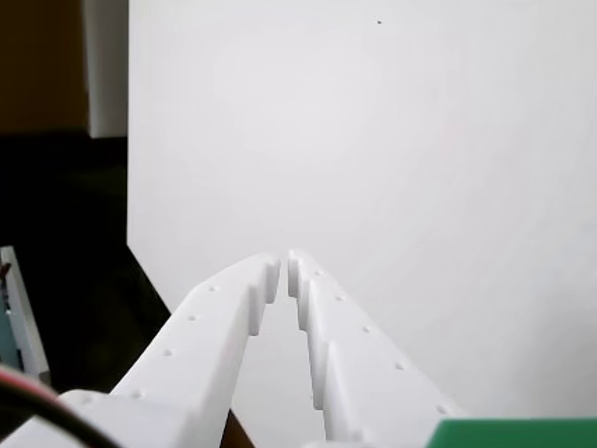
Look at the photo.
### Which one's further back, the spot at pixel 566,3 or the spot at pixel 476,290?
The spot at pixel 476,290

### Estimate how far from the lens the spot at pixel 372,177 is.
21.8 centimeters

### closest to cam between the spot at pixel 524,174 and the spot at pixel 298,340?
The spot at pixel 524,174

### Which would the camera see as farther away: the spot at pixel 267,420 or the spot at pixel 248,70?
The spot at pixel 267,420

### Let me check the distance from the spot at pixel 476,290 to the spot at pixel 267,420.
20.9 centimeters

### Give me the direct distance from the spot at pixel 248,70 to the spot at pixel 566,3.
16.9 centimeters

